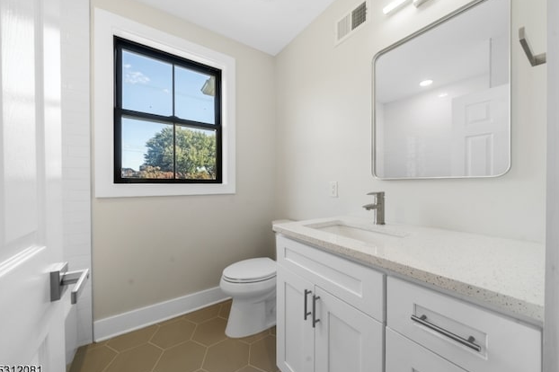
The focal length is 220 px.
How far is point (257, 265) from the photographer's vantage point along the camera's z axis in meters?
1.77

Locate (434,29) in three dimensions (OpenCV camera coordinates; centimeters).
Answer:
(80, -81, 113)

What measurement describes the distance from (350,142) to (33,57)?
1498mm

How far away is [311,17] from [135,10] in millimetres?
1385

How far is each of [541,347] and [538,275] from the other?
204 mm

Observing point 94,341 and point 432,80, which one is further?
point 94,341

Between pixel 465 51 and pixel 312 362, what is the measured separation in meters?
1.61

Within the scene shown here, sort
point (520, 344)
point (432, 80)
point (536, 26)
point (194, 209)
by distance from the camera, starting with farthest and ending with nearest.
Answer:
1. point (194, 209)
2. point (432, 80)
3. point (536, 26)
4. point (520, 344)

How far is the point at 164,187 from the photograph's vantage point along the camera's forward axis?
185 centimetres

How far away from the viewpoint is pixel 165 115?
1.94m

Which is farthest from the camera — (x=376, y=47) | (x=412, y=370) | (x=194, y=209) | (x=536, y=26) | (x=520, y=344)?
(x=194, y=209)

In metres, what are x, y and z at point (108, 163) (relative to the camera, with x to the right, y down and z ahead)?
(-1.25, -0.17, 1.63)

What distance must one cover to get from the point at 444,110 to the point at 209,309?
226 cm

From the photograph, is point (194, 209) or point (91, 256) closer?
point (91, 256)

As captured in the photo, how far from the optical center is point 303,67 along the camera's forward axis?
2019 mm

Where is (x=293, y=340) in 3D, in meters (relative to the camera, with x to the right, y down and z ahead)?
(0.07, 0.78, 1.11)

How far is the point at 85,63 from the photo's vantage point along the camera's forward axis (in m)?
1.54

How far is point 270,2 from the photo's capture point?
170 centimetres

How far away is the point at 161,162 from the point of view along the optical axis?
1.93m

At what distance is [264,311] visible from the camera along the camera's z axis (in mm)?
1704

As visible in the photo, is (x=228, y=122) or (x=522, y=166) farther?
(x=228, y=122)

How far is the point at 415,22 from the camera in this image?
120 cm

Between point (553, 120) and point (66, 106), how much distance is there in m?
2.18
